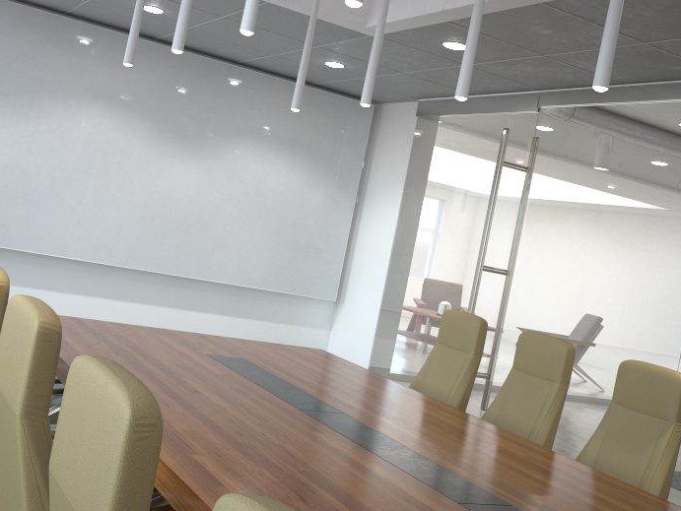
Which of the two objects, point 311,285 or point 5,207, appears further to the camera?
point 311,285

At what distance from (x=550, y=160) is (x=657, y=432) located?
156 inches

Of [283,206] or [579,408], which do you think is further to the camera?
[283,206]

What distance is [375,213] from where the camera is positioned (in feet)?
34.9

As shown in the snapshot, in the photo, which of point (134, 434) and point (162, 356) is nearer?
point (134, 434)

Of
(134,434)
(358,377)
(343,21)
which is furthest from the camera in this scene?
(343,21)

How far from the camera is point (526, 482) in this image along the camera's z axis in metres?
3.74

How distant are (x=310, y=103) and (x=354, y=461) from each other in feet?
24.1

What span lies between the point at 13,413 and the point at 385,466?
1.70m

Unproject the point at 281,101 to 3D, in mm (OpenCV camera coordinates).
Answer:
(-691, -1798, 10123)

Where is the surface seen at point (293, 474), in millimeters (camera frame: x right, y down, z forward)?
(-168, 767, 3107)

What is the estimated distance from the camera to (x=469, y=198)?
29.9 feet

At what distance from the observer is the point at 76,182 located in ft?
29.6

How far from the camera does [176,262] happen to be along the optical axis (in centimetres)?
970

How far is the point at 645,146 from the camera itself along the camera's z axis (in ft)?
24.0

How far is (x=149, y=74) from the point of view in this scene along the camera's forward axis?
9.28 meters

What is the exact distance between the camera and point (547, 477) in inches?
155

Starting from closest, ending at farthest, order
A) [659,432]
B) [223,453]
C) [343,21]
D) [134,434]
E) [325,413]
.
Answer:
[134,434] → [223,453] → [325,413] → [659,432] → [343,21]

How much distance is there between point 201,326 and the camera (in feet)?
33.4

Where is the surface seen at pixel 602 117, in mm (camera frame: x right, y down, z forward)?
(2281, -1209, 7754)

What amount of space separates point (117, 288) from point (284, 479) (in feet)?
22.9

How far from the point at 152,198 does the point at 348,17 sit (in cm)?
348

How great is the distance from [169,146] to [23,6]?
2.09 metres
